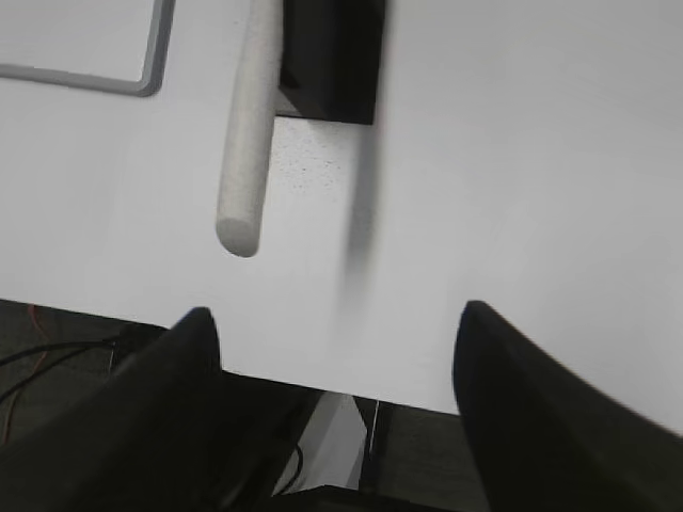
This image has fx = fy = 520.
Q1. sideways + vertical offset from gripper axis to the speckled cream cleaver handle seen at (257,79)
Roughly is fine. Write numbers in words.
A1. three centimetres left, then four centimetres up

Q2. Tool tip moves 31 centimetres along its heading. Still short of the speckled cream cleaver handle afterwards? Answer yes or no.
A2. no

